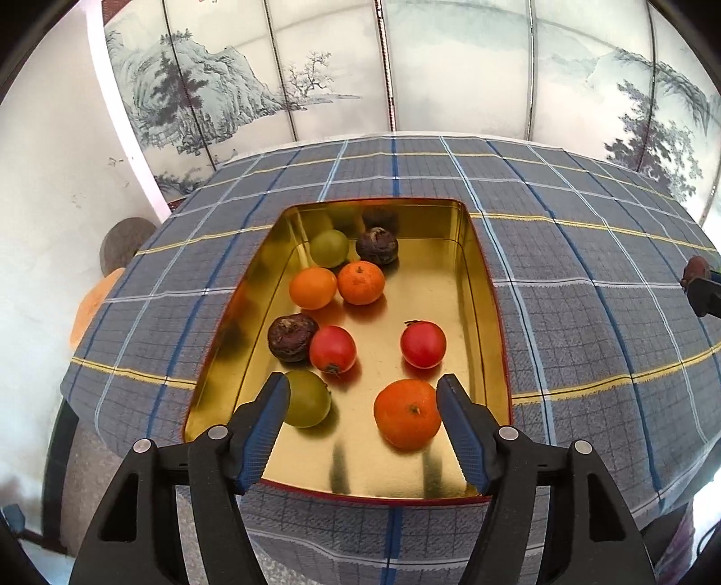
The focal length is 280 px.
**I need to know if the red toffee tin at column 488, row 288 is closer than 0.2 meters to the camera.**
yes

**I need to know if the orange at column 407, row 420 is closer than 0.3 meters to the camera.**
yes

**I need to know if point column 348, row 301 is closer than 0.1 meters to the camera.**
no

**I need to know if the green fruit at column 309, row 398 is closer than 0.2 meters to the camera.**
yes

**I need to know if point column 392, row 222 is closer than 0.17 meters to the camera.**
no

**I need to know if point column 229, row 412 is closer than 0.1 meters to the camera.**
no

